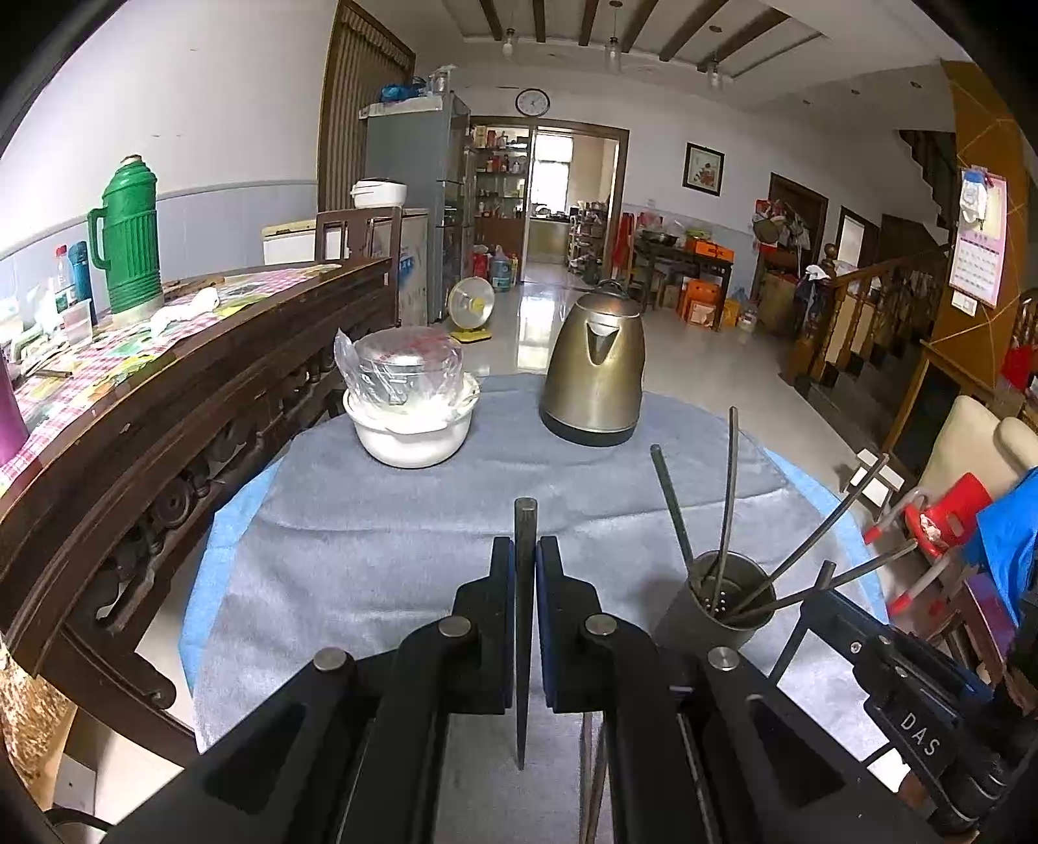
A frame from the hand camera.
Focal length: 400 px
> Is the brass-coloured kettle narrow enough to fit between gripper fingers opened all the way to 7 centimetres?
No.
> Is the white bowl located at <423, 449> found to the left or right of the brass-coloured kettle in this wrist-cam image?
Left.
